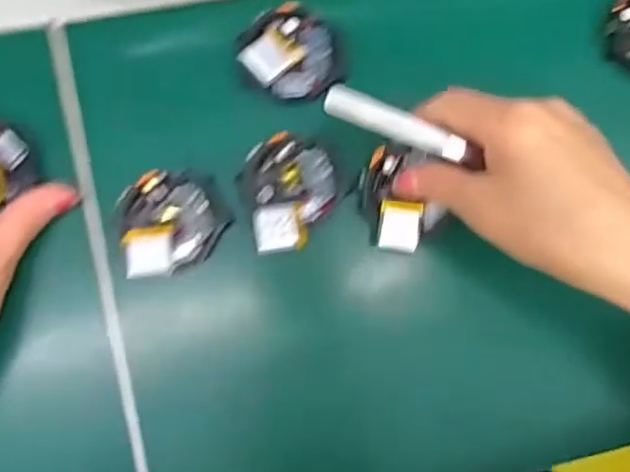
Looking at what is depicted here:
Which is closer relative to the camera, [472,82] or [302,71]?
[302,71]

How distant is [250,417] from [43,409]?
0.242 meters

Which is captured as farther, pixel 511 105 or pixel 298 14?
pixel 298 14

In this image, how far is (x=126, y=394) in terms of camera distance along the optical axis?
0.297m

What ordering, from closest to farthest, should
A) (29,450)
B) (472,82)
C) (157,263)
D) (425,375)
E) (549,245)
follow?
(549,245) → (157,263) → (29,450) → (472,82) → (425,375)

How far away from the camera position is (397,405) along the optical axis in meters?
0.555

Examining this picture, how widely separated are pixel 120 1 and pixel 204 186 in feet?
0.312

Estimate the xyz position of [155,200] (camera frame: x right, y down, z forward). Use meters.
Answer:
(-0.080, -0.018, 0.300)

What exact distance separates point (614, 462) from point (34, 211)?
1.085ft

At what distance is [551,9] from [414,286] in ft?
0.930

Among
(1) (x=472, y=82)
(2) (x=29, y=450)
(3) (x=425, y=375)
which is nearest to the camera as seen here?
(2) (x=29, y=450)

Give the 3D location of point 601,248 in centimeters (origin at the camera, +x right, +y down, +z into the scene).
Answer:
(11.4, 0.5, 22.9)

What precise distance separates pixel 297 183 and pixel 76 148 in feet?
0.370

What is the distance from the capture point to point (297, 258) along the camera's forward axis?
0.568 m

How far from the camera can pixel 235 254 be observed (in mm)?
554

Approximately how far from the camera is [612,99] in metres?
0.374

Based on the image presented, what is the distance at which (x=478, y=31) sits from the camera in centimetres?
36.2

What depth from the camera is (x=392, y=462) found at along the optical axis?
54.2 centimetres

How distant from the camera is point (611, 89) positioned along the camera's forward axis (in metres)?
0.370

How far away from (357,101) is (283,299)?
324 millimetres

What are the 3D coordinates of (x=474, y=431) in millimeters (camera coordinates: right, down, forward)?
(147, 179, 531)

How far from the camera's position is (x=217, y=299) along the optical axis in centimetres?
55.0

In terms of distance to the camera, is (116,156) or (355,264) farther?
(355,264)
